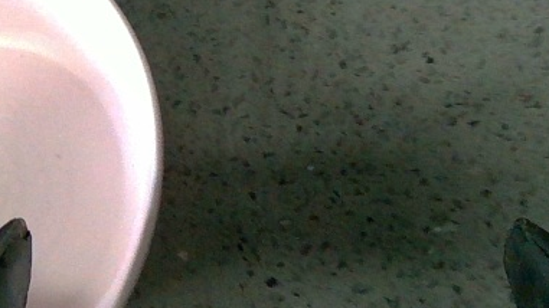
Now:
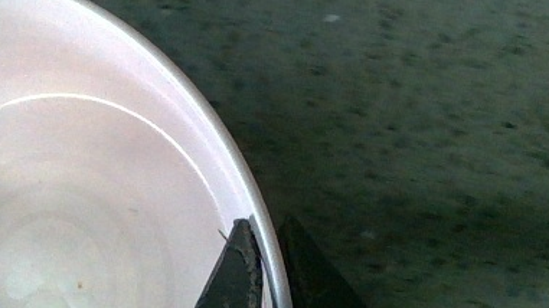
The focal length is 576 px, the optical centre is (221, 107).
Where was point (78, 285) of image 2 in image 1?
moved
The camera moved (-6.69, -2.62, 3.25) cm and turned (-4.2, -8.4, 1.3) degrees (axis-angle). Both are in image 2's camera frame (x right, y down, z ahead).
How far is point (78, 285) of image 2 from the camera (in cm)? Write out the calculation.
In image 1: it moved, so can't triangulate
Depth ≈ 13.0 cm
